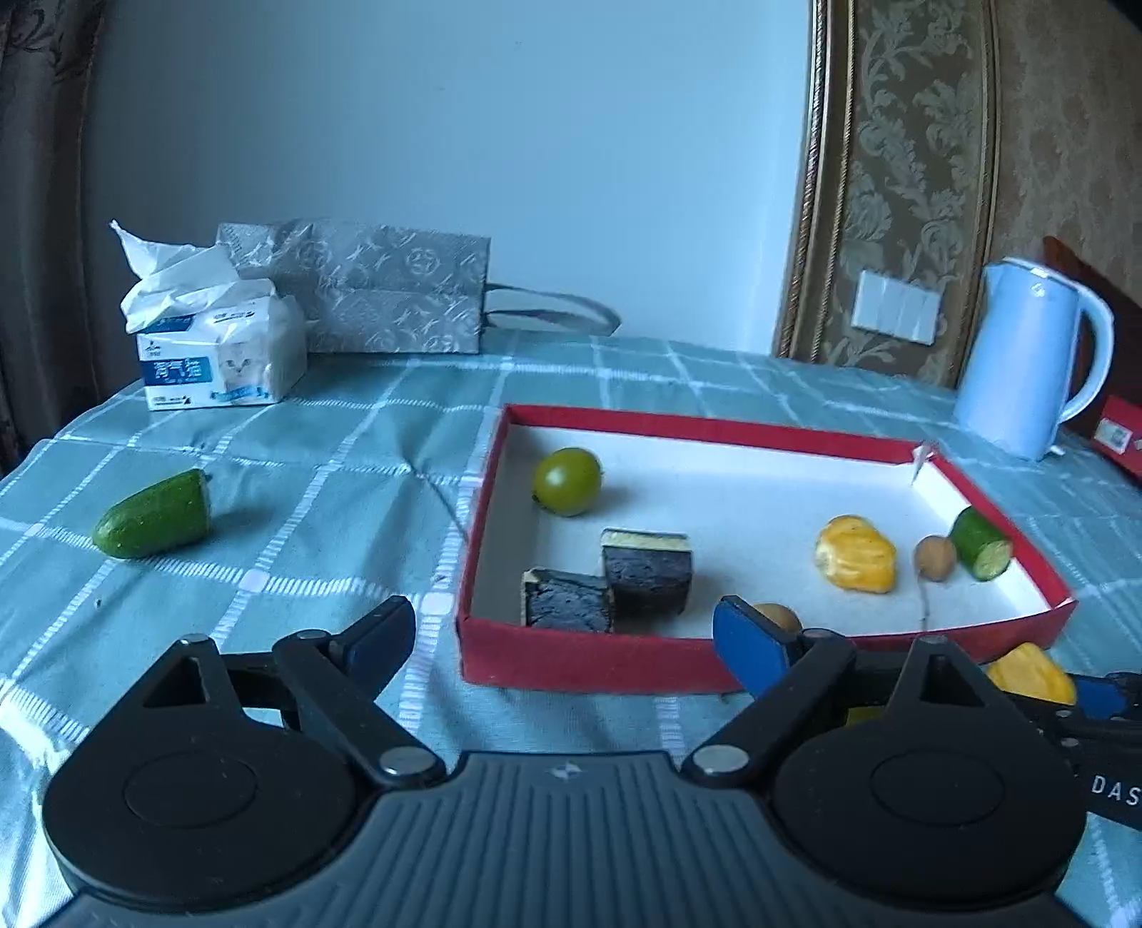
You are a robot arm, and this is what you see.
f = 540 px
Suppose the small tan round fruit seen at <933, 552> gets towed away from the green fruit seen at <569, 478>. Which side of the small tan round fruit seen at <933, 552> is at the front, right or left?
Answer:
right
To bring the small tan round fruit seen at <933, 552> to the middle of the view, should the image content be dragged right or left?
Answer:
left
